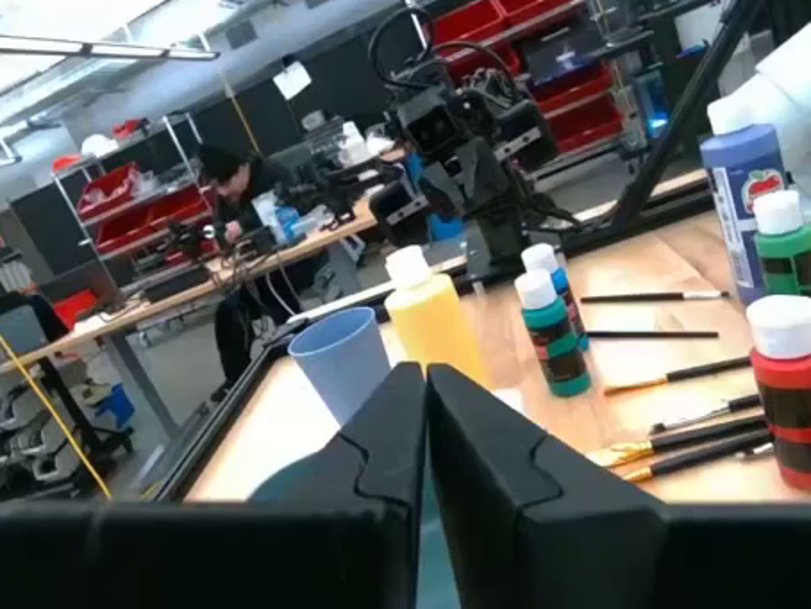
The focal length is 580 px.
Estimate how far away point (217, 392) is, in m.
3.334
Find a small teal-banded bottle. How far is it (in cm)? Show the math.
Pixel: (543, 308)
Edge pixels: (531, 273), (573, 394)
Size in the image = √((573 − 531)² + (394 − 273)²) = 128 px
Physical size ≈ 10.2 cm
Distance from the camera = focal length × physical size ÷ size in the image = 580 × 10.2 ÷ 128 = 46.2 cm
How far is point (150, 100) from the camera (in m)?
4.809
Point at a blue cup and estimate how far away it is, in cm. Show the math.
Pixel: (338, 352)
Edge pixels: (313, 384), (381, 337)
Size in the image = √((381 − 313)² + (384 − 337)²) = 83 px
Physical size ≈ 6.9 cm
Distance from the camera = focal length × physical size ÷ size in the image = 580 × 6.9 ÷ 83 = 48.2 cm
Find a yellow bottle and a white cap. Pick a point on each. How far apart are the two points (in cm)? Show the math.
Yellow bottle: at (426, 308), depth ≈ 38.8 cm
White cap: at (783, 315), depth ≈ 26.9 cm
Difference across the image ≈ 15.7 cm
Depth difference = 38.8 − 26.9 = 11.9 cm
Distance = √(difference across the image² + depth difference²) = √(15.7² + 11.9²) = 19.7 cm
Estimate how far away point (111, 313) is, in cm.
250.6
